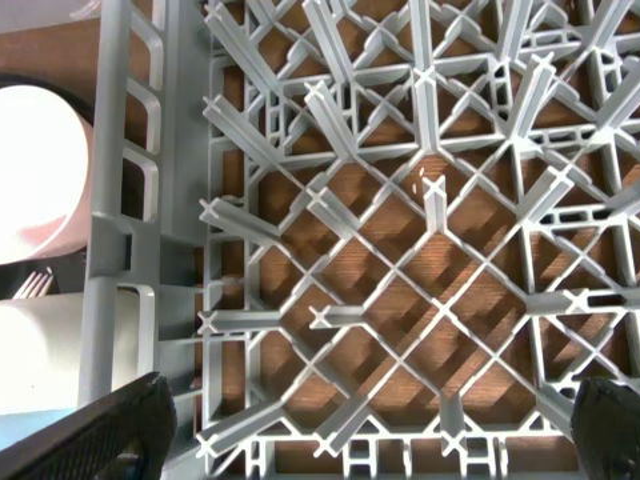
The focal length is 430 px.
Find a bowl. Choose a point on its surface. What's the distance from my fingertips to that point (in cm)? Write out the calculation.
Where the fingertips would meet: at (374, 398), depth ≈ 9.5 cm
Bowl: at (19, 174), depth ≈ 32.2 cm
Ahead = object depth − fingertip depth = 32.2 − 9.5 = 22.7 cm
Right of the fingertips ≈ -26.7 cm
Down from the fingertips ≈ -8.4 cm
Straight-line distance = √(ahead² + right² + down²) = √(22.7² + (-26.7)² + (-8.4)²) = 36.0 cm
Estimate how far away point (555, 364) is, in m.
0.252
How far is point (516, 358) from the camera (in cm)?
25.5
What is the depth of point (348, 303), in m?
0.279
